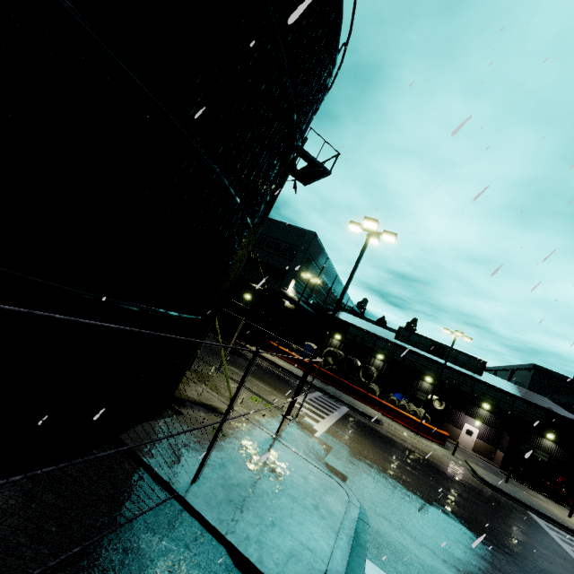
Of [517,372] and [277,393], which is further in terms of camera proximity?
[517,372]

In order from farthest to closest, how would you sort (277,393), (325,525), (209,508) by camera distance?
(277,393), (325,525), (209,508)

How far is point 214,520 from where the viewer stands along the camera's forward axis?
17.0 ft

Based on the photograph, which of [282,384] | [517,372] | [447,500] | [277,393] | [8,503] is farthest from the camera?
[517,372]

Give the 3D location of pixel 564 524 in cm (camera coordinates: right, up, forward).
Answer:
(1774, -1516, 1834)

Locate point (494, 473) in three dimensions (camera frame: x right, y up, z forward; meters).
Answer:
(18.36, -16.53, 25.38)

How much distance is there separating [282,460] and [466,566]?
6.04m

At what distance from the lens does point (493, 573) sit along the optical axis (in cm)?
862

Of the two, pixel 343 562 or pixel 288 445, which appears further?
pixel 288 445

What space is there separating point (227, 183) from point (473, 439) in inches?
1596

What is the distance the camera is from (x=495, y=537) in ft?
37.6

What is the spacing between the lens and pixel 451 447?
94.8 feet

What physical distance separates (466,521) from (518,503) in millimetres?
11681

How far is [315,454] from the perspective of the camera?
35.2ft

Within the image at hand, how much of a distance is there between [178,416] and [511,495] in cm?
2341

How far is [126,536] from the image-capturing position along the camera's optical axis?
429 centimetres

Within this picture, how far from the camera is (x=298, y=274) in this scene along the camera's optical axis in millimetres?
34250

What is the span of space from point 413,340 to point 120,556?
40.4m

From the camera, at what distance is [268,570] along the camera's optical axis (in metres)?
4.70

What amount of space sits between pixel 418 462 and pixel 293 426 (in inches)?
393

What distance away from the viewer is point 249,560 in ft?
15.5

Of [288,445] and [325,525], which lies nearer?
[325,525]

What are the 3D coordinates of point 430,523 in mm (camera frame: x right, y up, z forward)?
(4984, -8183, 9938)
